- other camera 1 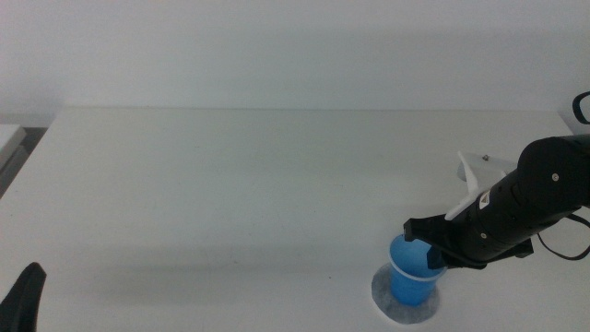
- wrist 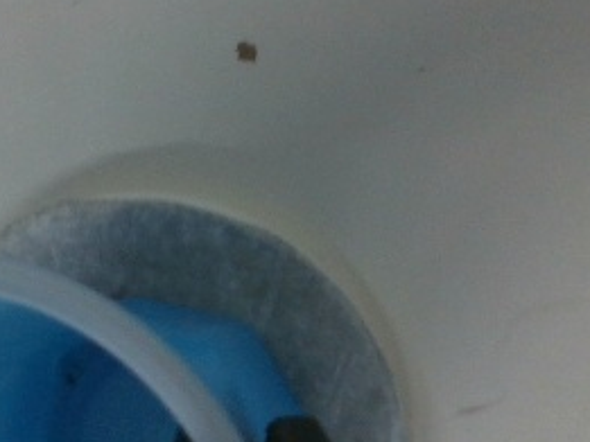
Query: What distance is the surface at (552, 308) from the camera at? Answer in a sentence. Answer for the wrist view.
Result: The photo places the surface at (552, 308) at a depth of 16.3 cm.
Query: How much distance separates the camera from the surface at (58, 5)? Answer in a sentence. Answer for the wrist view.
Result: The estimated depth of the surface at (58, 5) from the camera is 16.8 cm.
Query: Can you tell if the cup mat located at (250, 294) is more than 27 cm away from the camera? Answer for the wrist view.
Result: No.
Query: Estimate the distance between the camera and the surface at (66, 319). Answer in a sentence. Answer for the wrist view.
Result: The distance from the camera to the surface at (66, 319) is 16.2 cm.
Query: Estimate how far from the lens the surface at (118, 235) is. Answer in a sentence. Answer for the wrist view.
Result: The surface at (118, 235) has a depth from the camera of 16.6 cm.
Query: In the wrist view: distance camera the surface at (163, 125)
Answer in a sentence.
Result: The camera is separated from the surface at (163, 125) by 16.8 cm.
